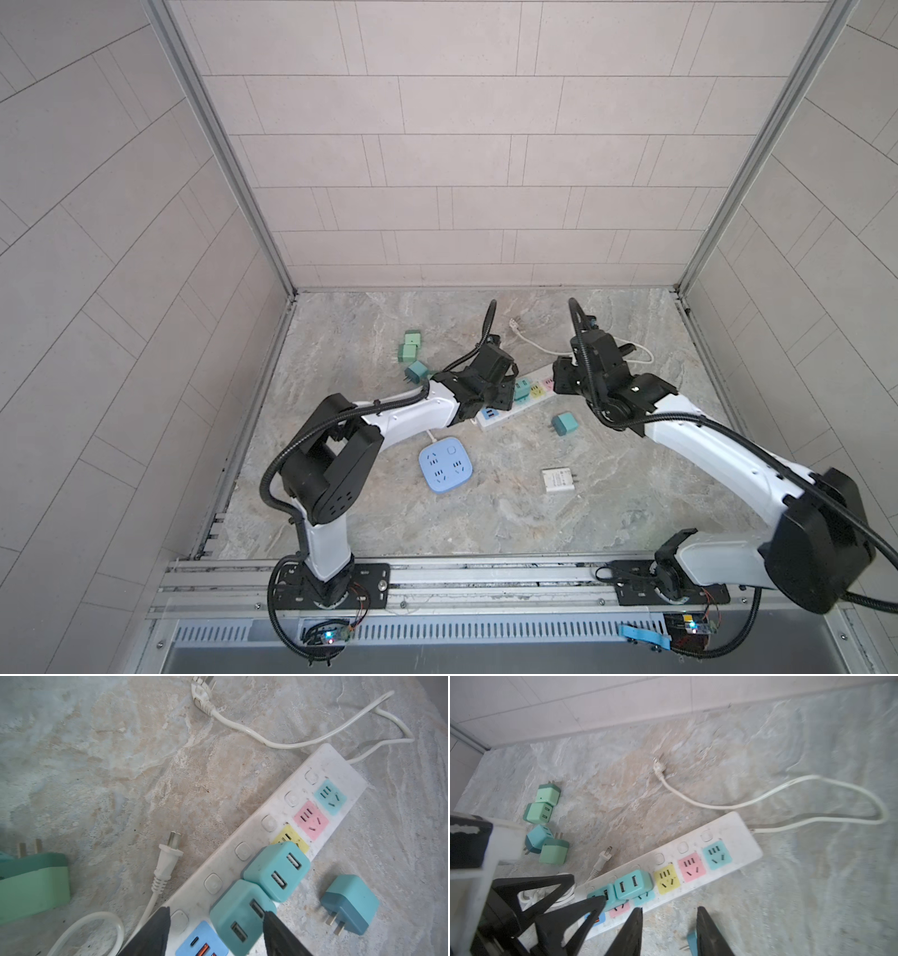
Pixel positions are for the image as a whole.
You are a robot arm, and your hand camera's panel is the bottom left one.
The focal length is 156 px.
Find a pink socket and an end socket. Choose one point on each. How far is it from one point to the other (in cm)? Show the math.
Pink socket: at (311, 820), depth: about 17.6 cm
End socket: at (329, 797), depth: about 18.7 cm
Difference in the image plane: about 3.8 cm
Depth difference = 18.7 - 17.6 = 1.1 cm
Distance = sqrt(difference in the image plane^2 + depth difference^2) = sqrt(3.8^2 + 1.1^2) = 4.0 cm
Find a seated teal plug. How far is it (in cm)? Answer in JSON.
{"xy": [239, 918], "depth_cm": 10.1}
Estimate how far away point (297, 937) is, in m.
0.17
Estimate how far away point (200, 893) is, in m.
0.14
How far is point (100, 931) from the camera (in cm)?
14.4
